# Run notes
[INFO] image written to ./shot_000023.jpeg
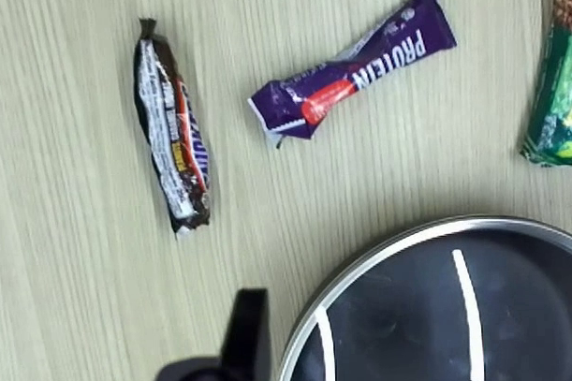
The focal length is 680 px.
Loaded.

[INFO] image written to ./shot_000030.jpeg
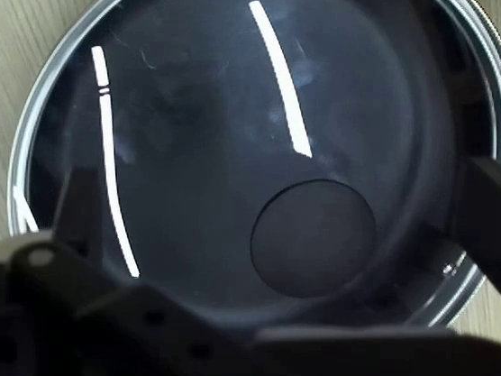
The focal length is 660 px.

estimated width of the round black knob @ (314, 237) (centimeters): 5.8
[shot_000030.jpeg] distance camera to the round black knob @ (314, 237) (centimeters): 29.3
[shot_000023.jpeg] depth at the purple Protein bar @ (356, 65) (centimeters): 43.6
